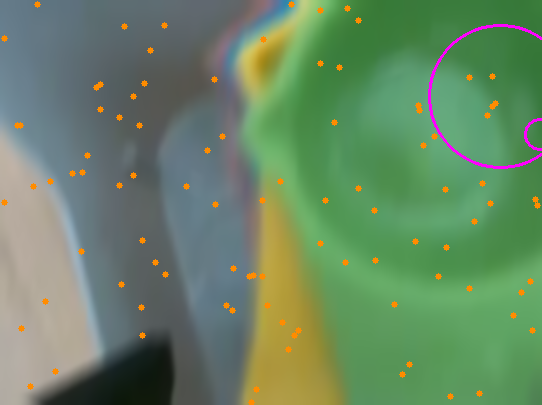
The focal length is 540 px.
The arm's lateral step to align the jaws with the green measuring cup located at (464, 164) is 2 cm right.
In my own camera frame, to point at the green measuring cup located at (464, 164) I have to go up.
